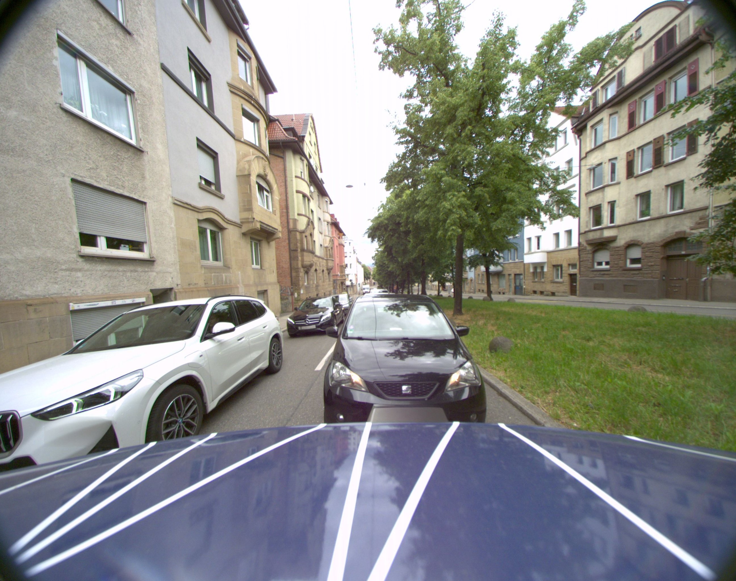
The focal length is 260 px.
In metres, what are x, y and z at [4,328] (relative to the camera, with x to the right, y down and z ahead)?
(-6.44, 0.63, 4.56)

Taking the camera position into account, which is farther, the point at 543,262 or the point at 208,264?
the point at 543,262

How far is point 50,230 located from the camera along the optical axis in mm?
5328

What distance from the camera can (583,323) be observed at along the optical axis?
26.2ft

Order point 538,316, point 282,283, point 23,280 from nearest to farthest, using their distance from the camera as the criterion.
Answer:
1. point 23,280
2. point 538,316
3. point 282,283

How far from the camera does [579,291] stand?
2329 cm

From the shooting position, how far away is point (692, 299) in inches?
606

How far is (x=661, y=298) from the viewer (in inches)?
662

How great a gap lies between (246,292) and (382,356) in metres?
12.1

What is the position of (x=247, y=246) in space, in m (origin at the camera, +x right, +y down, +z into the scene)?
(-6.43, -2.47, 13.62)

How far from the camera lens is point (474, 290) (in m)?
48.6

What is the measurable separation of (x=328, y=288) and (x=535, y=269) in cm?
2559

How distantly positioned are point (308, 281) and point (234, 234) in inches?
538

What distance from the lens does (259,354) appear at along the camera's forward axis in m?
4.54

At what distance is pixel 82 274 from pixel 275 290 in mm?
10953

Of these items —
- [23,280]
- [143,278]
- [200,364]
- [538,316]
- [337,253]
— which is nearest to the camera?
[200,364]

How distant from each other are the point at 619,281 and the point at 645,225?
4.17 meters

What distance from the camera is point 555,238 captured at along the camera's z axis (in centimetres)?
2631

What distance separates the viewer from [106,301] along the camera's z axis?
6.34 m

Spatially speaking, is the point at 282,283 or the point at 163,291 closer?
the point at 163,291

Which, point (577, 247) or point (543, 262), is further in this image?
point (543, 262)

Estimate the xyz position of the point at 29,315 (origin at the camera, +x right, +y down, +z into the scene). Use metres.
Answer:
(-6.44, 0.41, 4.89)

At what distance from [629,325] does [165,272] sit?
13.5 meters
